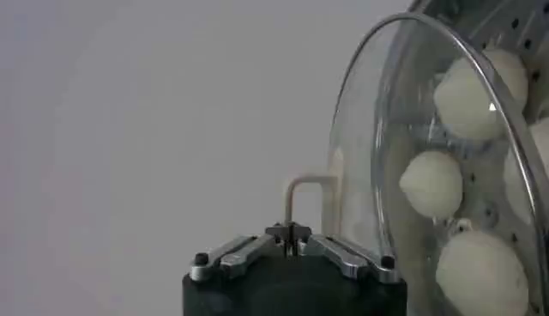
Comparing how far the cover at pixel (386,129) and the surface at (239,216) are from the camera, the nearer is the cover at pixel (386,129).
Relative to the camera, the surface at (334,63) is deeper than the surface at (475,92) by 31 cm.
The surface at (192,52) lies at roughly 54 cm from the camera.
